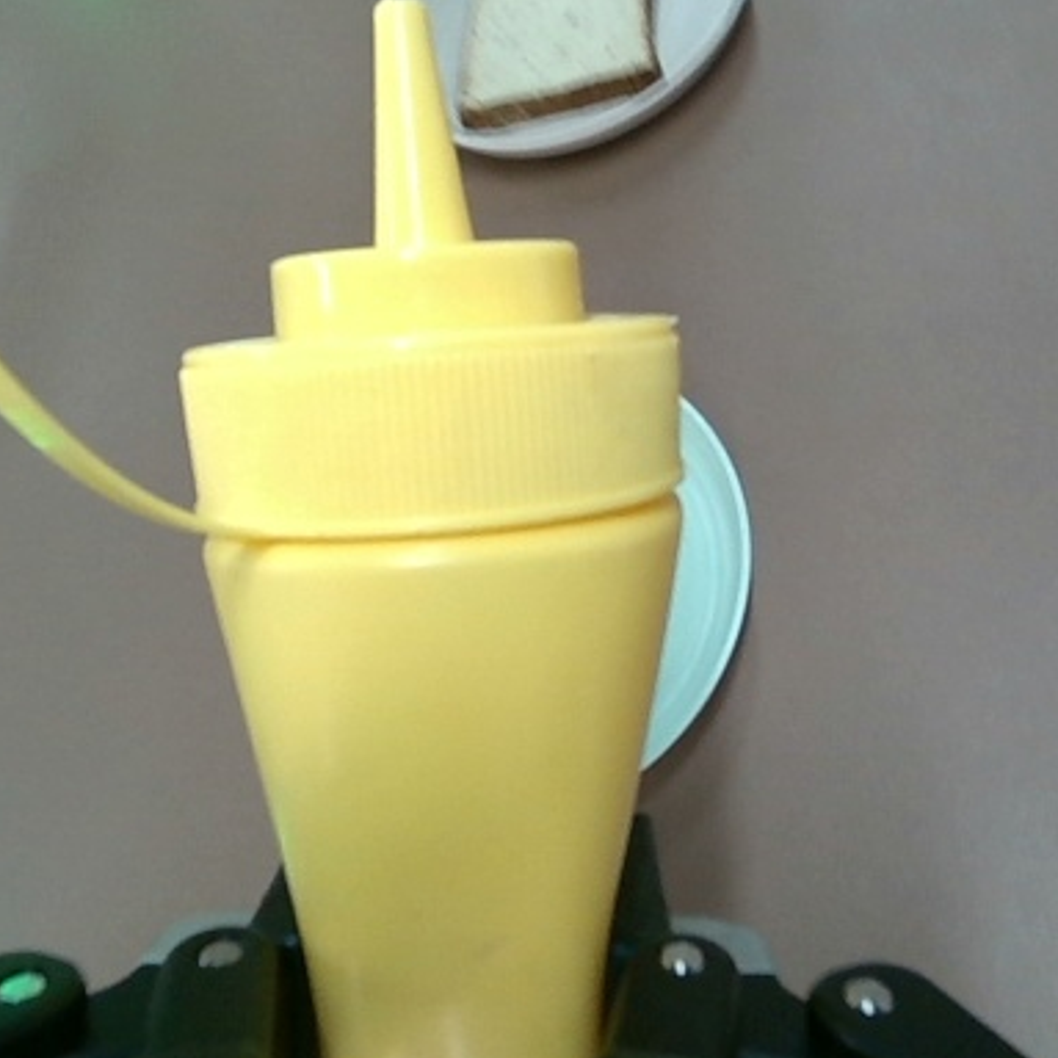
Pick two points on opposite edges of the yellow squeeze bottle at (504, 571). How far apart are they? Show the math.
Real span ~ 4.3 cm
Endpoints: (208, 571), (672, 571)
Apparent span = 672 - 208 = 464 px
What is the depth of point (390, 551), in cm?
8.9
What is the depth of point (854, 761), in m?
0.37
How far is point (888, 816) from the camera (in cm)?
36.0
